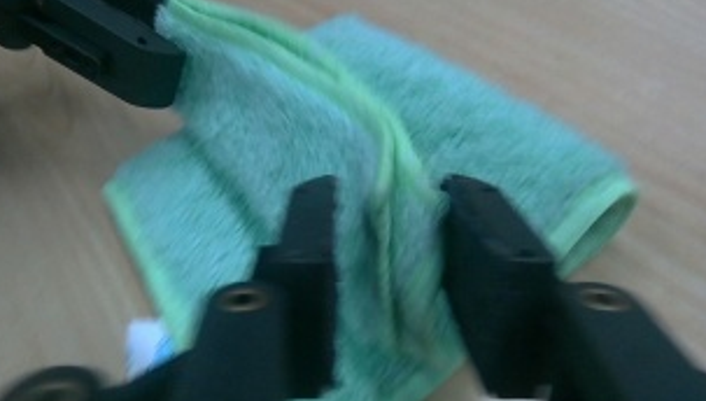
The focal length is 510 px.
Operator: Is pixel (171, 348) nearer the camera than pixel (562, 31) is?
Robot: yes
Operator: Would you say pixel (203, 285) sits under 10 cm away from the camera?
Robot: no
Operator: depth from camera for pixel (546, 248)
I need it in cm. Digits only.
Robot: 7.7
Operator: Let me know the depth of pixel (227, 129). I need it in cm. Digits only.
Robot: 16.2
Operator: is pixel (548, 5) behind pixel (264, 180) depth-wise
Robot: yes
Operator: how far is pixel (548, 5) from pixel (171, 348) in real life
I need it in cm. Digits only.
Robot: 20.5
